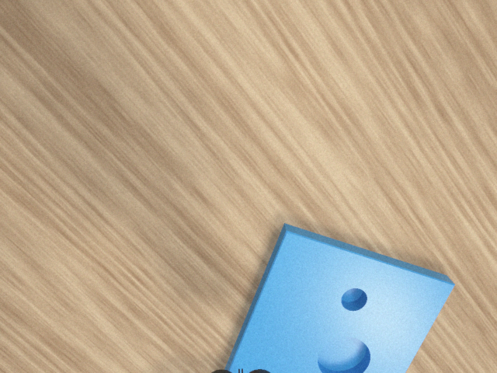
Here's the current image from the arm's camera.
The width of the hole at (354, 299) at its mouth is 1.2 cm.
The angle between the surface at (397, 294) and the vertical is 90 degrees.
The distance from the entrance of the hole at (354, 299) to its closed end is 0.7 cm.
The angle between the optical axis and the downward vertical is 18 degrees.
